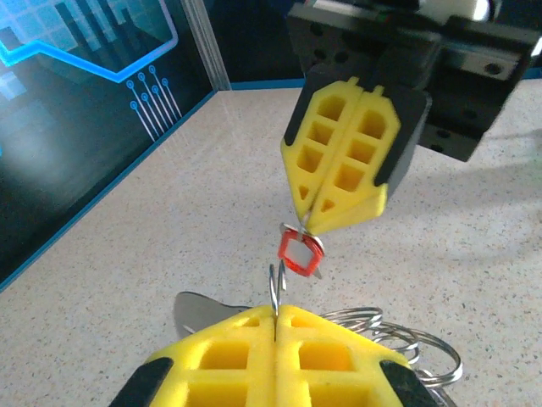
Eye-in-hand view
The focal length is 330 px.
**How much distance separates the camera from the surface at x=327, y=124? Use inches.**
5.5 inches

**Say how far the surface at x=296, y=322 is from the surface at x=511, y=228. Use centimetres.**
38.5 centimetres

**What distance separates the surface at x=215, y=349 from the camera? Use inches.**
2.8 inches

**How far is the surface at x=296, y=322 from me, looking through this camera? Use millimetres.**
81 millimetres

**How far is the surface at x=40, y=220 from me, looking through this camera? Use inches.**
22.7 inches

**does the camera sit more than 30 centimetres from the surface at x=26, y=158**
yep

